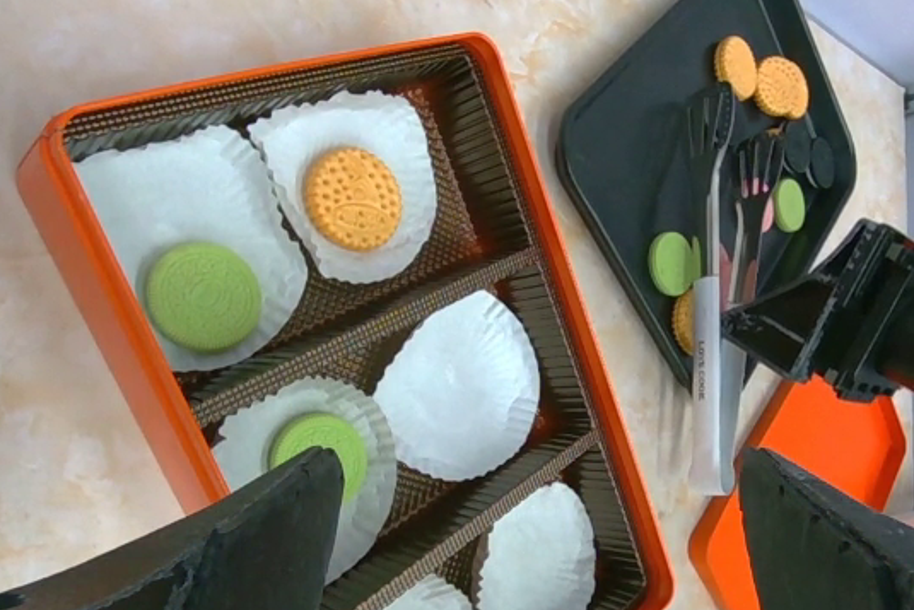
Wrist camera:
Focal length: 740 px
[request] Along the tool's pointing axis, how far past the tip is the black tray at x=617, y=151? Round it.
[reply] Approx. 35 centimetres
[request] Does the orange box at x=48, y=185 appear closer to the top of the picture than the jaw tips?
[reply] Yes
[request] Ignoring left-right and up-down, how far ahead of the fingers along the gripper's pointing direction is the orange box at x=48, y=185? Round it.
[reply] Approx. 11 centimetres
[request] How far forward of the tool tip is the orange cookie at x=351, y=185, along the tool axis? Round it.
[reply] Approx. 20 centimetres
